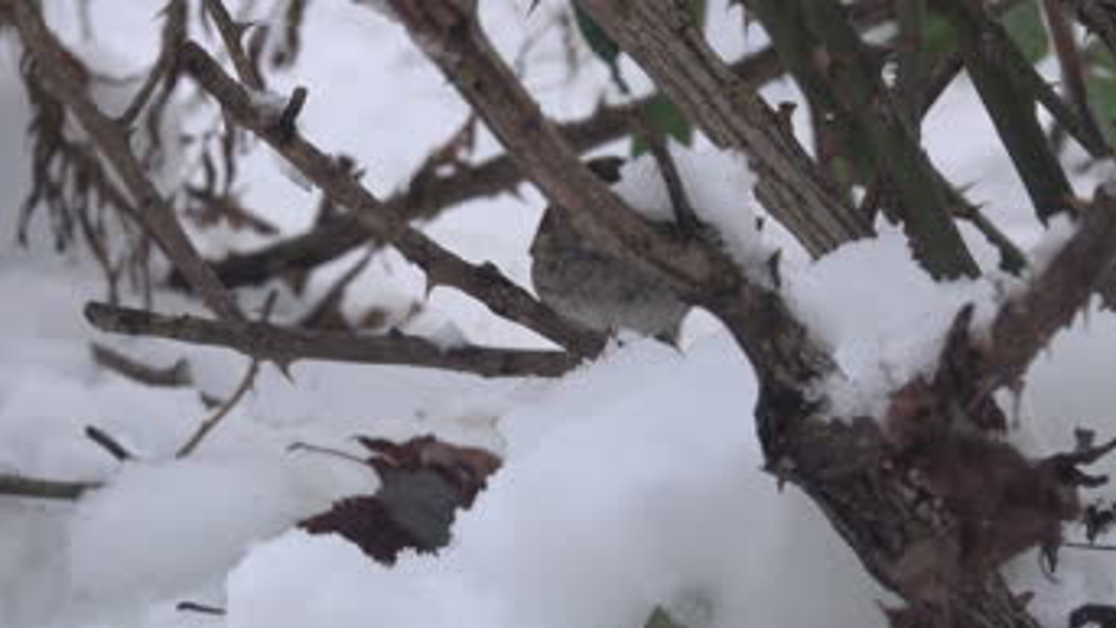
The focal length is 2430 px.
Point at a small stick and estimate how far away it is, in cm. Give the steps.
Pixel: (141, 369)
Endpoints: (92, 356), (190, 382)
Apparent span = sqrt((190 - 92)^2 + (382 - 356)^2) = 101 px
Physical span: about 3.2 cm
Distance = focal length * physical span / apparent span = 2430 * 3.2 / 101 = 77.0 cm
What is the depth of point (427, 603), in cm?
47.6
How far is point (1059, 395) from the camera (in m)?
0.479
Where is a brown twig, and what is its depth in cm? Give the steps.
Pixel: (450, 187)
Endpoints: (222, 278), (775, 56)
Apparent span = sqrt((775 - 222)^2 + (278 - 56)^2) = 596 px
Physical span: about 19.6 cm
Distance = focal length * physical span / apparent span = 2430 * 19.6 / 596 = 79.9 cm
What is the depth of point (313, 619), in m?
0.475
